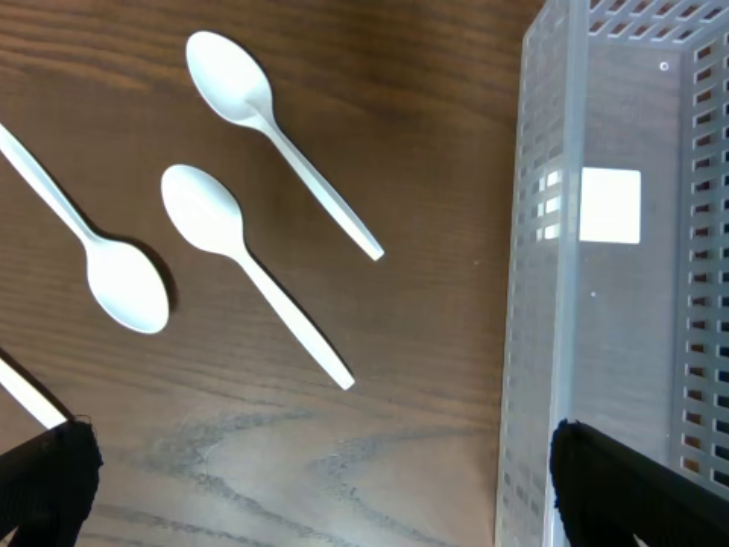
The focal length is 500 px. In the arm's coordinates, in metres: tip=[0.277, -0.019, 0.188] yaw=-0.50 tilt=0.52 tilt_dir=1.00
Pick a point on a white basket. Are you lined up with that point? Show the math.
White basket: at (655, 344)
Where the gripper would land: (304, 352)
Gap right in the picture ≈ 0.214 m
Gap up in the picture ≈ 0.007 m
Picture right, in the arm's axes = (cos(yaw), sin(yaw)) = (cos(-0.50), sin(-0.50)) = (0.878, -0.479)
Picture up, in the arm's axes = (-sin(yaw), cos(yaw)) = (0.479, 0.878)
Move = gap right × picture right + gap up × picture up = 0.214 × (0.878, -0.479) + 0.007 × (0.479, 0.878) = (0.191, -0.096) m
New position = tip + move = (0.277, -0.019) + (0.191, -0.096) = (0.468, -0.115) m
Distance to move = √(0.191² + (-0.096)²) = 0.214 m
Lined up (within 0.02 m)? 0.214 ≥ 0.02, so no
